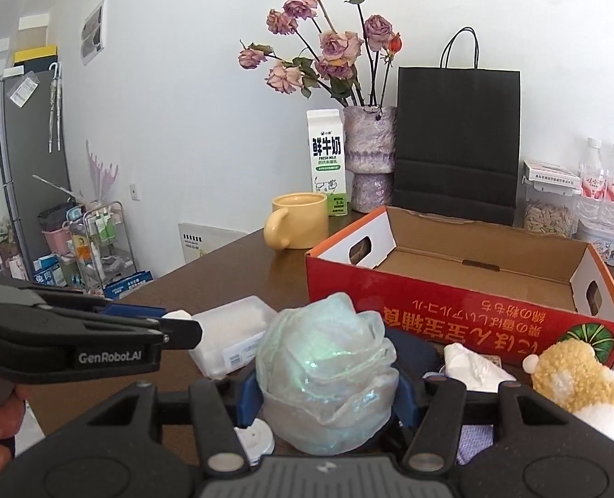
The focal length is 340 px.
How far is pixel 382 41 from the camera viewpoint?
53.5 centimetres

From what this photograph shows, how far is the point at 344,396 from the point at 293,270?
400 millimetres

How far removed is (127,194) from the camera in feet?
5.309

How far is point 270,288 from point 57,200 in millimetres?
2619

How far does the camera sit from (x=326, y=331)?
0.372 ft

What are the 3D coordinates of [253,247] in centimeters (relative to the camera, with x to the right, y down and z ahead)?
(-9.3, -0.3, 59.8)

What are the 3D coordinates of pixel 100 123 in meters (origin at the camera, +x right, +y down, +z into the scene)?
(-1.200, -0.754, 1.624)

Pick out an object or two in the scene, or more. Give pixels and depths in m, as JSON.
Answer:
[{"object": "plush toy", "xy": [584, 383], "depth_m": 0.165}, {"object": "pale iridescent crumpled plastic ball", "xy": [324, 374], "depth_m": 0.102}]

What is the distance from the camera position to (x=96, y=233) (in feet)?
4.979

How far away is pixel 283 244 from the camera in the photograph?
554mm

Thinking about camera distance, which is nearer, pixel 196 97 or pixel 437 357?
pixel 437 357

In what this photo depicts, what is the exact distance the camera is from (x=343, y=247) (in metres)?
0.411

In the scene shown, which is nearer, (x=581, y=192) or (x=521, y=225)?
(x=581, y=192)

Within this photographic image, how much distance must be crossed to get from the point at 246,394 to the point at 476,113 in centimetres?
63.9

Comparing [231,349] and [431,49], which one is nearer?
[231,349]

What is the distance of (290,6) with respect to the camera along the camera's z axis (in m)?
0.515

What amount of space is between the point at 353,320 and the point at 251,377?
41mm

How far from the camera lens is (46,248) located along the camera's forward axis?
6.812 ft
